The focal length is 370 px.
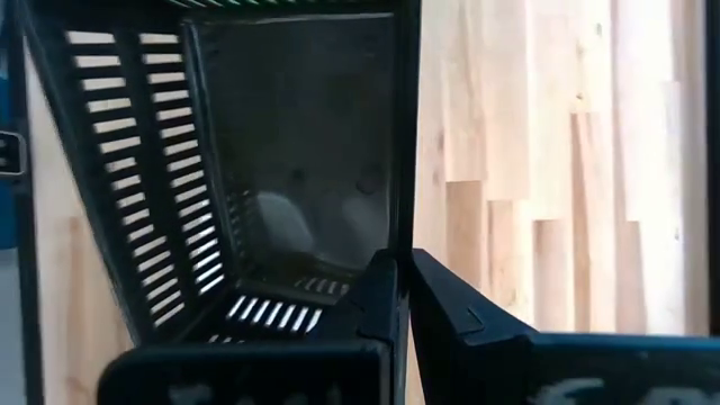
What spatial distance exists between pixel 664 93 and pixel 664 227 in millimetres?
142

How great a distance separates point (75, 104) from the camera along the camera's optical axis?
14.9cm

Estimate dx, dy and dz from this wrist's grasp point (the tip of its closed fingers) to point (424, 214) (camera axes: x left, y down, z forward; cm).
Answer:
(-5.3, -0.7, 27.8)

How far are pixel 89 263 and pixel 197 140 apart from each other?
301mm

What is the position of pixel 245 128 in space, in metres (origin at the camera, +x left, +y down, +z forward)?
(0.064, -0.040, 0.195)

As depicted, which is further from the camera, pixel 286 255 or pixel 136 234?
pixel 286 255

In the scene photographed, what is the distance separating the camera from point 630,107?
381 millimetres

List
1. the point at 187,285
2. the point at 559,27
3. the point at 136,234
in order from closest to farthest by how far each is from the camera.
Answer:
1. the point at 136,234
2. the point at 187,285
3. the point at 559,27

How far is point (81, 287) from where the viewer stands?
0.393 meters

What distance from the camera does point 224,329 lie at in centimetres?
19.7

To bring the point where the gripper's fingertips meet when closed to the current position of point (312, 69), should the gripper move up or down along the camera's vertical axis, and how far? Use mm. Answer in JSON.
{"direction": "up", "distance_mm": 84}

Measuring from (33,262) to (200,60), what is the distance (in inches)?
14.52

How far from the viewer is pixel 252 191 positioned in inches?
8.10

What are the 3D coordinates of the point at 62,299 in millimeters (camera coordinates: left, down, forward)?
(332, 105, 394)

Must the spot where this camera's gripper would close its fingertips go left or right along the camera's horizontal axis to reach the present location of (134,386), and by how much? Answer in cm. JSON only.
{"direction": "left", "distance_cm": 3.3}

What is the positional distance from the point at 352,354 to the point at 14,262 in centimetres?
52.8

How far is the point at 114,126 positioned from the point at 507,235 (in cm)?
35.5

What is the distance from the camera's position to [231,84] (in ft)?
0.624

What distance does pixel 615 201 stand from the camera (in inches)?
15.13

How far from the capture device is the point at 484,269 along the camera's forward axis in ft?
1.276

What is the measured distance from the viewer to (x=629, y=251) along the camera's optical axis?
15.19 inches

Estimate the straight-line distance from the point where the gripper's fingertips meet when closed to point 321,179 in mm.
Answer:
94

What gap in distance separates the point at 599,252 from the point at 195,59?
16.27 inches

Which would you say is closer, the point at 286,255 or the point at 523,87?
the point at 286,255

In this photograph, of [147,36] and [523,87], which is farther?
[523,87]

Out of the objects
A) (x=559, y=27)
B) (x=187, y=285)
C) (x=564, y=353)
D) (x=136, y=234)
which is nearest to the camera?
(x=564, y=353)

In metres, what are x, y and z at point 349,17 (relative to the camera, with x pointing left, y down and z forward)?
(0.007, -0.083, 0.162)
